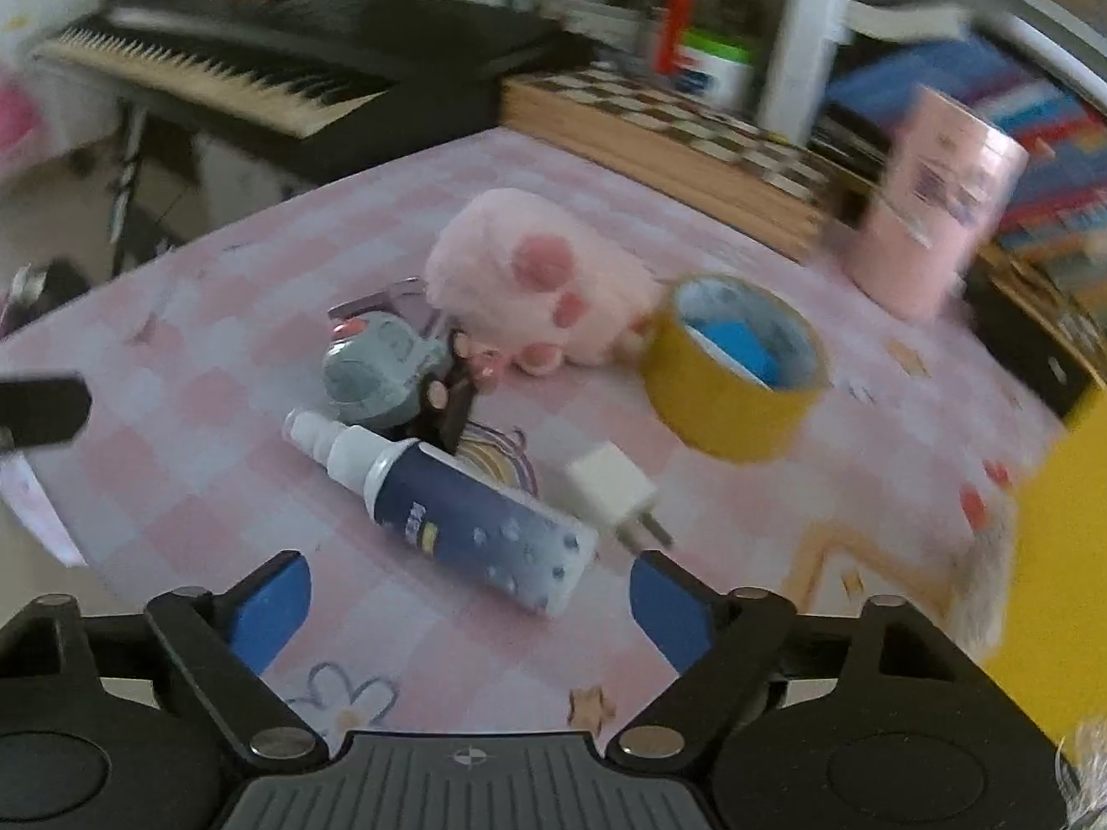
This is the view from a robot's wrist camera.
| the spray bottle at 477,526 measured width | 3.1 centimeters |
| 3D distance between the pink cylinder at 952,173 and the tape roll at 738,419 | 26.7 centimeters |
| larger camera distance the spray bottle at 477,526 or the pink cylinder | the pink cylinder |
